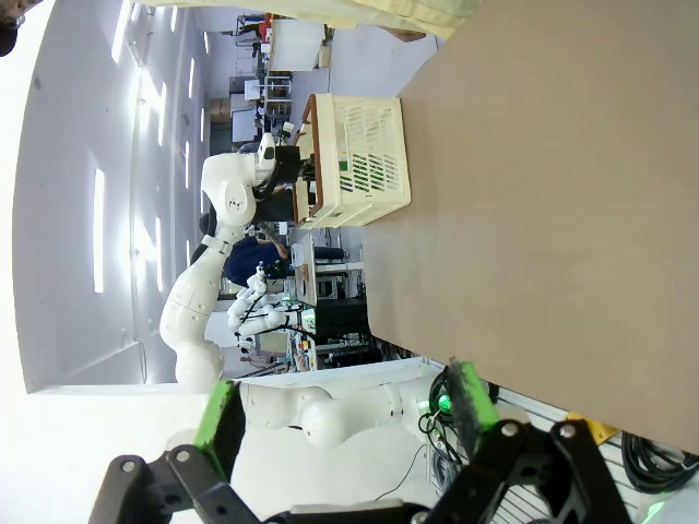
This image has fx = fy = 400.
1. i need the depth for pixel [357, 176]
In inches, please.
31.5
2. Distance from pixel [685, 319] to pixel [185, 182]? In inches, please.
214.1
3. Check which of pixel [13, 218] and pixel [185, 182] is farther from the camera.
pixel [185, 182]
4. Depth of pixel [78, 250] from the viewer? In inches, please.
100.1
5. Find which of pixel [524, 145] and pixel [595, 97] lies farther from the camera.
pixel [524, 145]
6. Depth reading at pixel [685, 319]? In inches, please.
10.4
